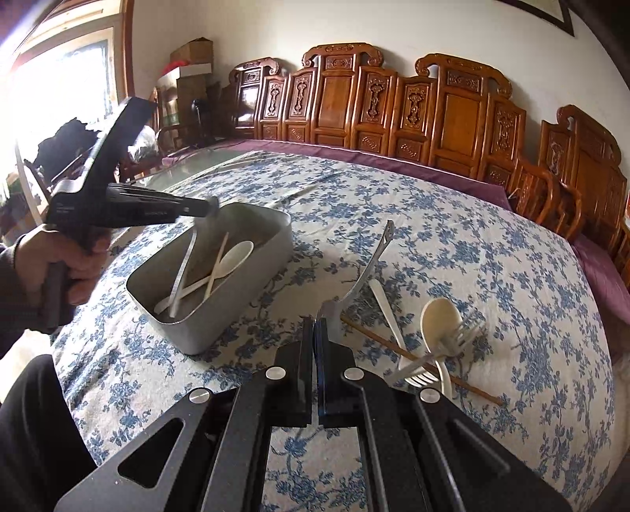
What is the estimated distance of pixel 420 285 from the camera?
287 mm

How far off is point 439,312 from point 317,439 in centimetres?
16.9

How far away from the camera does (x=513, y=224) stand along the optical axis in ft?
1.372

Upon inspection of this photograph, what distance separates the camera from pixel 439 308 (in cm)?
22.5

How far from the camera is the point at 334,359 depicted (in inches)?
3.60

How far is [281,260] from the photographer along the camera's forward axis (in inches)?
11.99

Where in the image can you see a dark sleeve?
[12, 276]

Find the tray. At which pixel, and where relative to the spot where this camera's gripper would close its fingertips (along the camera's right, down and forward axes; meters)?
[252, 284], offset (-0.069, -0.016, 0.133)

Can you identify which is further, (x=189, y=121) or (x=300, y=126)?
(x=189, y=121)

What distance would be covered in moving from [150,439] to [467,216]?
0.561 metres

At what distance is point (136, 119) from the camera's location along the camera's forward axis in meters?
0.118

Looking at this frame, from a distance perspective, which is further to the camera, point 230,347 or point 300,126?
point 300,126

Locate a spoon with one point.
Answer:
[360, 278]

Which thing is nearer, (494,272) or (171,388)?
(171,388)

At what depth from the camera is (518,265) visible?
0.312 m

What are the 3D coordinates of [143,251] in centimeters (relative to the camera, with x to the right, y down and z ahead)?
(-30.3, -2.6, 35.4)

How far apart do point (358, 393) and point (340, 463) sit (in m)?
0.132

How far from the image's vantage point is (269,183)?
0.541 metres

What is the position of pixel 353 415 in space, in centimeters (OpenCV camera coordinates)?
(1.3, 4.7, 6.5)

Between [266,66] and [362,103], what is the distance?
806 mm
